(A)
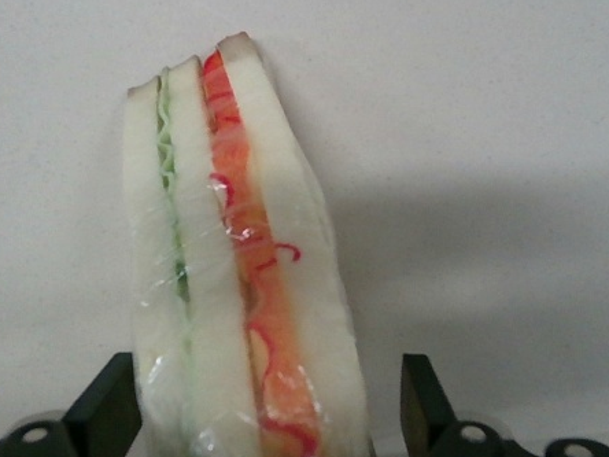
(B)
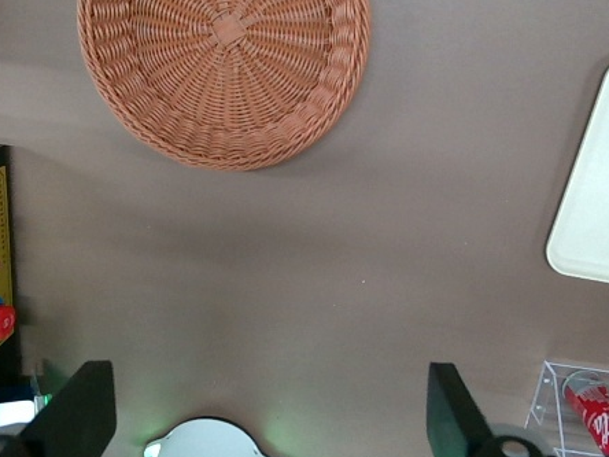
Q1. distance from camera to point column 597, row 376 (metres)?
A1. 0.69 m

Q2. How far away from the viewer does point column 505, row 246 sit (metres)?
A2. 0.64 m

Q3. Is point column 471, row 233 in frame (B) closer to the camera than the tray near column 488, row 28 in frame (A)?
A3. nope

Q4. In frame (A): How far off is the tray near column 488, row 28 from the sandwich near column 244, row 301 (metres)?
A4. 0.13 m

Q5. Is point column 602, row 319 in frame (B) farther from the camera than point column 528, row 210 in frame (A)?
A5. yep

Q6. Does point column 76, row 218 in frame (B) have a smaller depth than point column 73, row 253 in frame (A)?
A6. nope

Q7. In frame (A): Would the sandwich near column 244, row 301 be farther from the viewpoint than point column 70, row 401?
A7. nope

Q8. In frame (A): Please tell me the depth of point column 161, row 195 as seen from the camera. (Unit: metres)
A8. 0.14 m

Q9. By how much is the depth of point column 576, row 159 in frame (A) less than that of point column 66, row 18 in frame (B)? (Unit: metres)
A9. 0.39 m

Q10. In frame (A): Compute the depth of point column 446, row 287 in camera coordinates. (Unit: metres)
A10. 0.19 m

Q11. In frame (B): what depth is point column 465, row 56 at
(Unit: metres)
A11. 0.57 m

